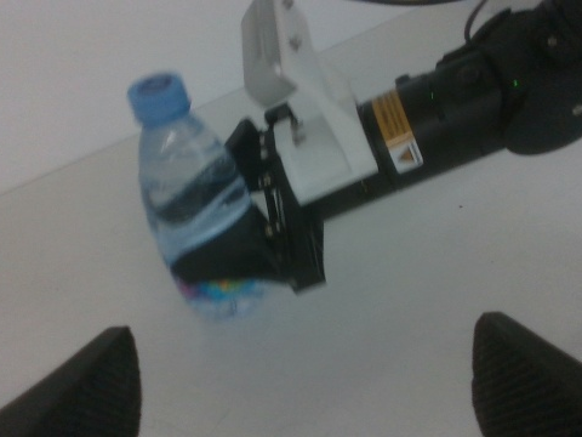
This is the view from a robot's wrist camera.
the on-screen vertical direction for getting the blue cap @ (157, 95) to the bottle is down
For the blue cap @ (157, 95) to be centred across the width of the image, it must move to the right.
